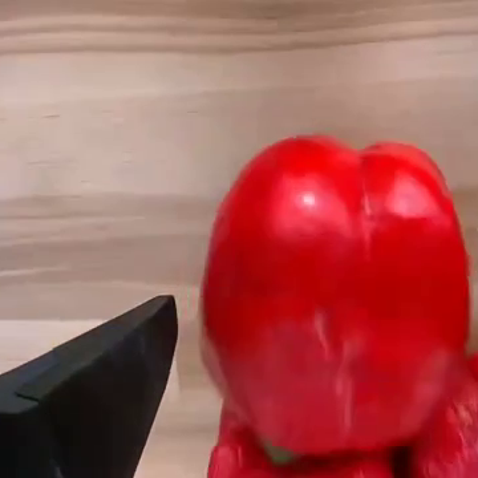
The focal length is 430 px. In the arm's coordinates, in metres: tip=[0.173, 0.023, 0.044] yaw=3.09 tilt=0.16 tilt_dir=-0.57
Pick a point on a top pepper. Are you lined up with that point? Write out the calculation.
Top pepper: at (332, 292)
Going straight down, the gripper lands at: (342, 313)
Offset right in the picture ≈ -0.002 m
Offset up in the picture ≈ 0.006 m
Picture right, in the arm's axes = (cos(yaw), sin(yaw)) = (cos(3.09), sin(3.09)) = (-0.999, 0.052)
Picture up, in the arm's axes = (-sin(yaw), cos(yaw)) = (-0.052, -0.999)
Move = offset right × picture right + offset up × picture up = -0.002 × (-0.999, 0.052) + 0.006 × (-0.052, -0.999) = (0.002, -0.006) m
Target = tip + move = (0.173, 0.023) + (0.002, -0.006) = (0.175, 0.017) m
Distance to move = √(0.002² + (-0.006)²) = 0.006 m
Lined up (within 0.02 m)? 0.006 < 0.02, so yes
